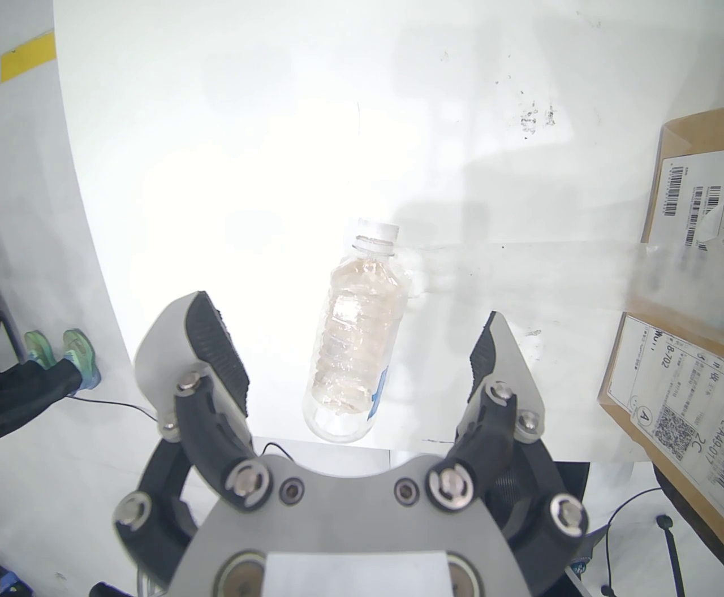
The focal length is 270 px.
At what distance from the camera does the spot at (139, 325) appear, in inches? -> 11.6 in
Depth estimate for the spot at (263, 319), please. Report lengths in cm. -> 27.0 cm
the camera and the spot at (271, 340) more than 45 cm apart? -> no
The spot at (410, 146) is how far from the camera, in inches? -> 7.9 in
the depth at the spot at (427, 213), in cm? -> 21.6 cm
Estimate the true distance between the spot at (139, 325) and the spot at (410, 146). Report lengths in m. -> 0.332 m
